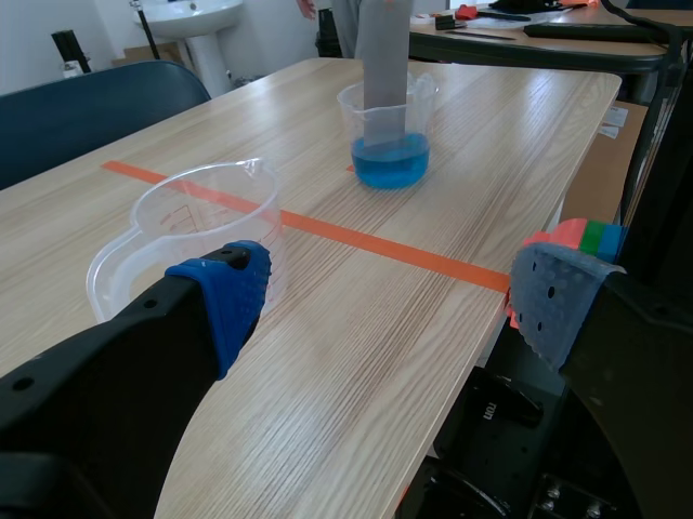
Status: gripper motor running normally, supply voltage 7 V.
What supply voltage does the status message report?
The reported supply voltage is 7 V.
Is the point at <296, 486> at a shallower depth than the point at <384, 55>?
Yep
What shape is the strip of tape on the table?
A long, straight, narrow band
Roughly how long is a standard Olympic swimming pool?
50 metres
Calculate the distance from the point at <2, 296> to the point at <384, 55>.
Approximately 382 millimetres
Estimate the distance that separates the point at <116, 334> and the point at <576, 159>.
Approximately 476 millimetres
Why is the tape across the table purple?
It isn't purple; it's orange.
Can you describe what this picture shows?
Black robot gripper arms with blue tips reach over a light wooden table that has a strip of orange tape, an empty clear plastic beaker and another beaker holding blue liquid.
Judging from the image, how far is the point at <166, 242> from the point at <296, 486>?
Approximately 147 millimetres
